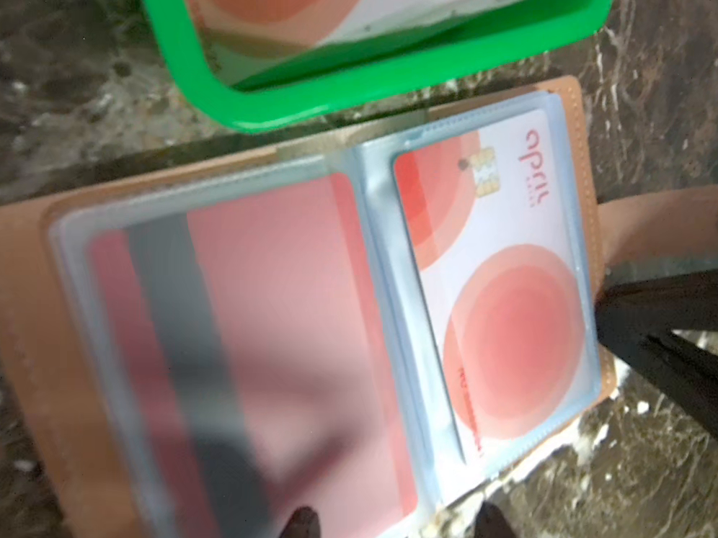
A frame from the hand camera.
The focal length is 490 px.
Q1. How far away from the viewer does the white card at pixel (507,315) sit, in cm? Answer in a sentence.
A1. The estimated depth of the white card at pixel (507,315) from the camera is 13.7 centimeters.

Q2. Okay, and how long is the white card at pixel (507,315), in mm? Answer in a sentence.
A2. The true length of the white card at pixel (507,315), not its pixel size, is 84 millimeters.

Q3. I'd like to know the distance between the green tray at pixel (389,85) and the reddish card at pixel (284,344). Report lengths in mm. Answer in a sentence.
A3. Measured point to point, the green tray at pixel (389,85) and the reddish card at pixel (284,344) are 56 millimeters apart.

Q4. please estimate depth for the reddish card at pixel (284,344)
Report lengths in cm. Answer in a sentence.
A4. The z-distance from the camera to the reddish card at pixel (284,344) is 10.7 centimeters.

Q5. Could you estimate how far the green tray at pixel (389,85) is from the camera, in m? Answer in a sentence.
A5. The green tray at pixel (389,85) has a depth from the camera of 0.084 meters.

